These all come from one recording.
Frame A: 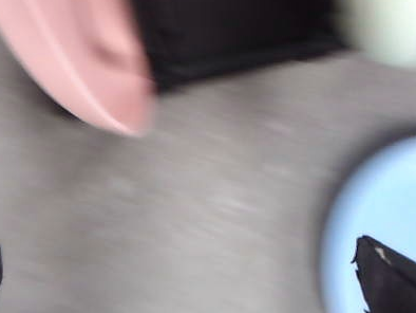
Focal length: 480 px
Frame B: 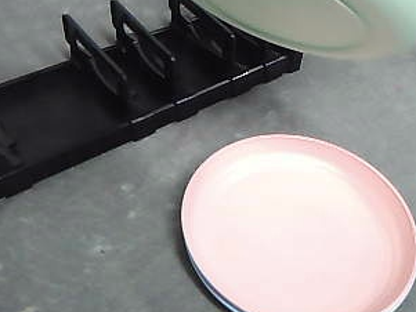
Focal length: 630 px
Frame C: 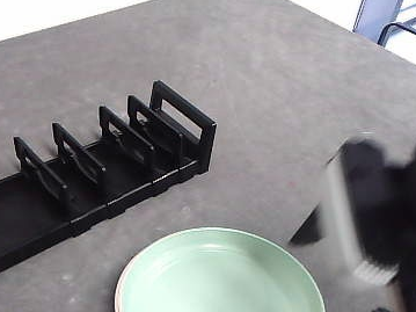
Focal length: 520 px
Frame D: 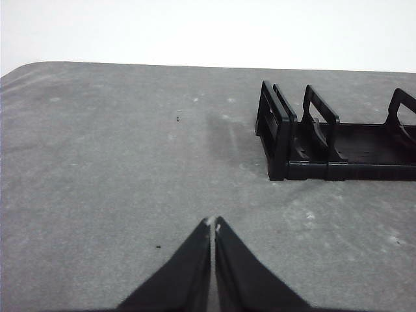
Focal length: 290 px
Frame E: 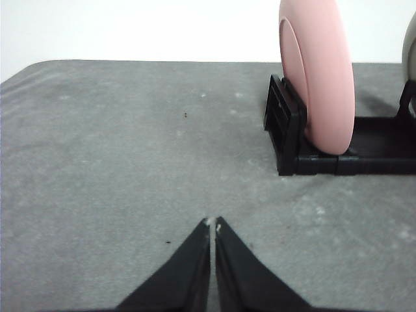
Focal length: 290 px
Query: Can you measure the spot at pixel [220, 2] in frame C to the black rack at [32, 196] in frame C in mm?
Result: 684
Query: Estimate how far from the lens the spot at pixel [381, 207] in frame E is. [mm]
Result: 301
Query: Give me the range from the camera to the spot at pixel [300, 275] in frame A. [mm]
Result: 344
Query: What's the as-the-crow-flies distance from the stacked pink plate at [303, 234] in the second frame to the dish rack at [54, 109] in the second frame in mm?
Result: 267
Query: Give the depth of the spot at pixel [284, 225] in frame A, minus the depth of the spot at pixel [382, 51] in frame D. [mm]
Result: -365
